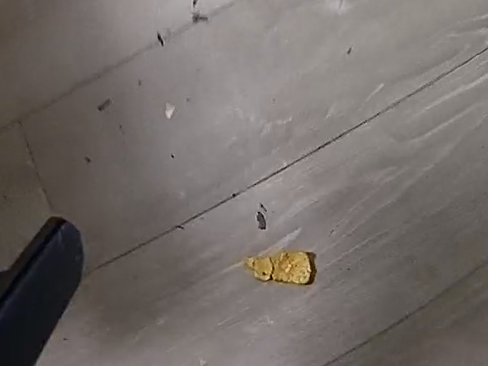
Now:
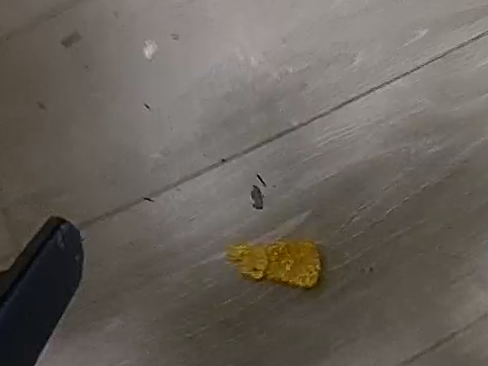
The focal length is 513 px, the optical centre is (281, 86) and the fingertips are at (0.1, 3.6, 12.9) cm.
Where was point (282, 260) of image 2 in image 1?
[282, 265]
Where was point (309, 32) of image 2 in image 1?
[292, 90]
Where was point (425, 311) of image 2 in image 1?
[392, 295]
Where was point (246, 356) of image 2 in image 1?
[260, 338]
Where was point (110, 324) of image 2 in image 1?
[158, 322]
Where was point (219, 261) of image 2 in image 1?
[237, 269]
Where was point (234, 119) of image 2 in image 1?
[239, 163]
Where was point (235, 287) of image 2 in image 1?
[249, 287]
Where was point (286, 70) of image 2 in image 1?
[276, 123]
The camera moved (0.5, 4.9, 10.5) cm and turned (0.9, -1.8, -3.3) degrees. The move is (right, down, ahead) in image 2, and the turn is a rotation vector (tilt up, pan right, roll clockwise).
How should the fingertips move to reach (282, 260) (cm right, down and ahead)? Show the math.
Match in image 1: (282, 265)
Lens distortion: too large to triangulate
Estimated depth ~ 28.9 cm
Right of the camera ~ 0.1 cm
Down from the camera ~ 10.2 cm
From the fingertips = (right, down, depth) - fingertips = (0.1, 10.2, 28.9) - (0.1, 3.6, 12.9) = (0.0, 6.6, 16.0) cm
Is that point where the fingertips would close? no
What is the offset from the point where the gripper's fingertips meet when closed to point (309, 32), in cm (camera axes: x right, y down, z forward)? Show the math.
Match in image 1: (292, 90)
Lens distortion: small
Corrected for the turn = (292, 90) rotated by (-0.9, 1.8, 3.3) degrees = (308, 99)
Disparity in y = 99 - 32 = 67 px
Pixels from centre = 99 - 86 = 13 px
Depth = (focal length * move down - pixels from centre * move ahead) / disparity = (513 * 4.9 - 13 * 10.5) / 67 = (2513.7 - 136.5) / 67 = 2377.2 / 67 = 35.5 cm
Right of the camera = (x - centre x) * depth / focal length = (309 - 281) * 35.5 / 513 = 1.9 cm
Down from the camera = (y - centre y) * depth / focal length = (32 - 86) * 35.5 / 513 = -3.7 cm
From the fingertips = (right, down, depth) - fingertips = (1.9, -3.7, 35.5) - (0.1, 3.6, 12.9) = (1.8, -7.3, 22.6) cm
Is that point where the fingertips would close? no
